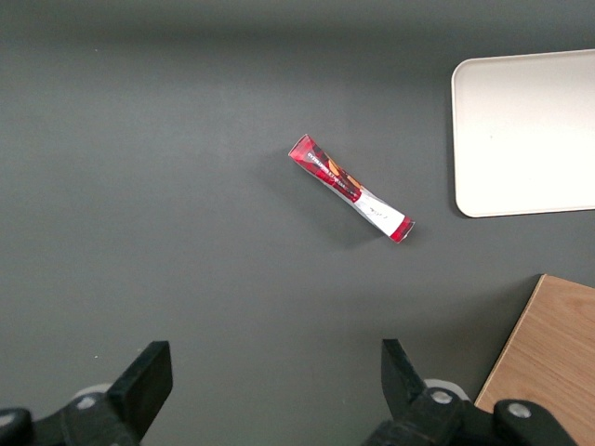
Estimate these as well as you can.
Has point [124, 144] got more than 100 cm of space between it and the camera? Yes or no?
No.
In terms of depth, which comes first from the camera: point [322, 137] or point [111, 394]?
Of point [322, 137] and point [111, 394], the shallower in depth is point [111, 394].
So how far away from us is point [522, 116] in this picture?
The distance from the camera to point [522, 116] is 61.0 cm.
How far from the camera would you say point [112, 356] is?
The camera sees point [112, 356] at a depth of 67.5 cm.
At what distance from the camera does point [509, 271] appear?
Point [509, 271] is at a depth of 63.9 cm.
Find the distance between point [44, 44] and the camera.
Point [44, 44] sits 62.4 cm from the camera.
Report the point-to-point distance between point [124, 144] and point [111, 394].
The 3D distance between point [124, 144] and point [111, 394] comes to 61.6 cm.
